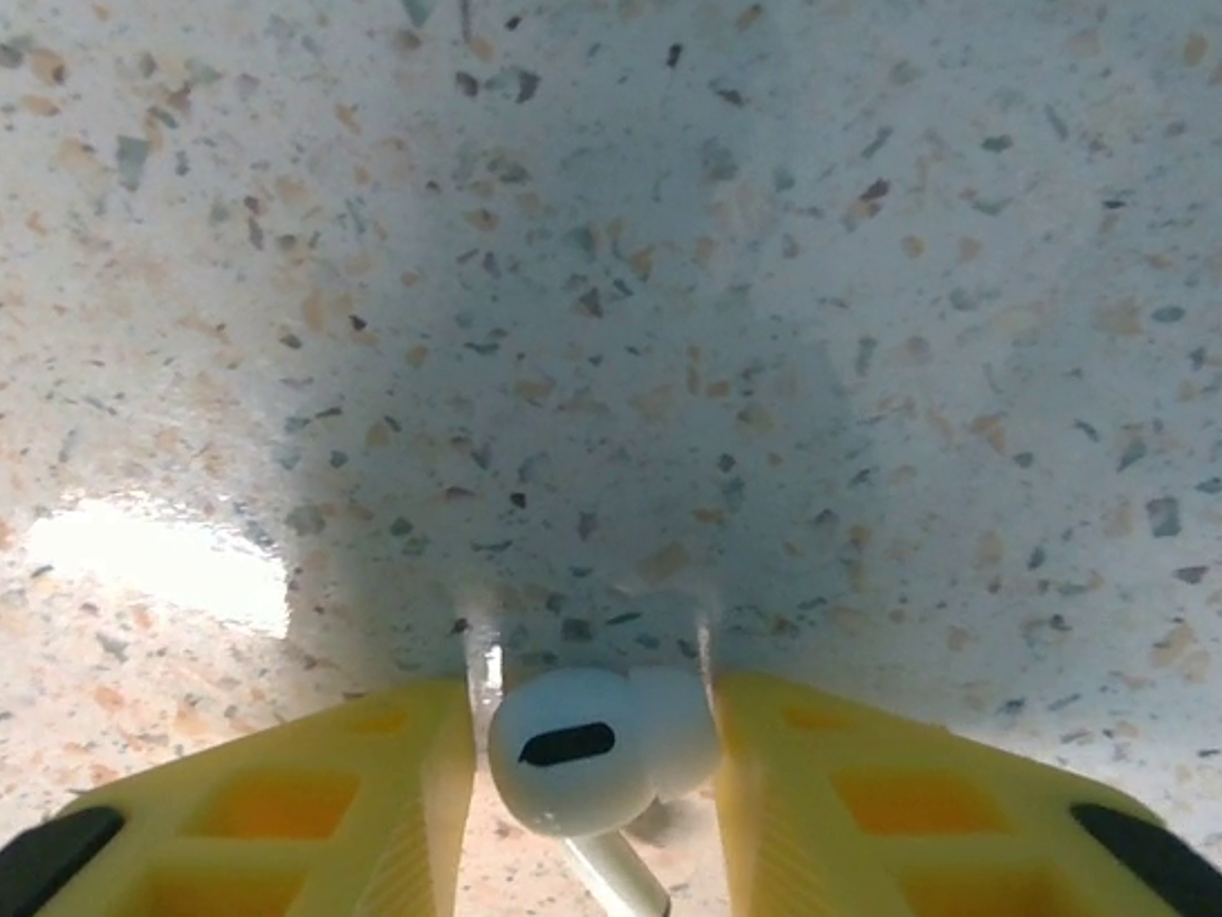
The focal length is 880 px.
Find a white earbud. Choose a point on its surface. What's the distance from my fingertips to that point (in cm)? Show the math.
Where the fingertips would meet: pixel (587, 713), depth ~ 9.3 cm
White earbud: pixel (584, 738), depth ~ 8.2 cm
Ahead = object depth - fingertip depth = 8.2 - 9.3 = -1.1 cm
Right of the fingertips ~ -0.1 cm
Down from the fingertips ~ -0.2 cm
Distance = sqrt(ahead**2 + right**2 + down**2) = sqrt((-1.1)**2 + (-0.1)**2 + (-0.2)**2) = 1.1 cm
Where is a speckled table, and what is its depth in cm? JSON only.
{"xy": [572, 178], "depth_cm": 7.4}
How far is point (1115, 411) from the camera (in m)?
0.081
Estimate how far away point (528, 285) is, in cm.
7.7
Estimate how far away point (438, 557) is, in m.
0.086
